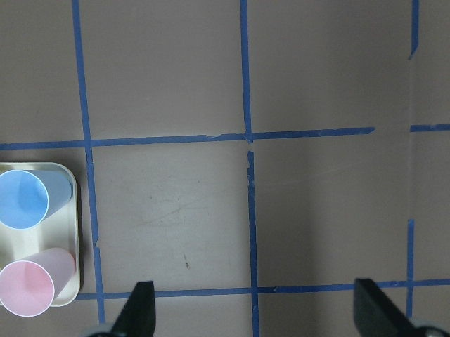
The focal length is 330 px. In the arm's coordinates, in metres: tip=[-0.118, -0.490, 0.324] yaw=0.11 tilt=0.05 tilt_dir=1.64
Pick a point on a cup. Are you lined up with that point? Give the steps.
Cup: pixel (33, 194)
Going straight down, the gripper lands at: (236, 194)
Gap right in the image ≈ -0.298 m
Gap up in the image ≈ 0.010 m
Image right, in the arm's axes = (cos(yaw), sin(yaw)) = (cos(0.11), sin(0.11)) = (0.994, 0.110)
Image up, in the arm's axes = (-sin(yaw), cos(yaw)) = (-0.110, 0.994)
Move = gap right × image right + gap up × image up = -0.298 × (0.994, 0.110) + 0.010 × (-0.110, 0.994) = (-0.297, -0.023) m
Goal = tip + move = (-0.118, -0.490) + (-0.297, -0.023) = (-0.415, -0.513) m
Distance to move = √((-0.297)² + (-0.023)²) = 0.298 m
Lined up (within 0.02 m)? 0.298 ≥ 0.02, so no
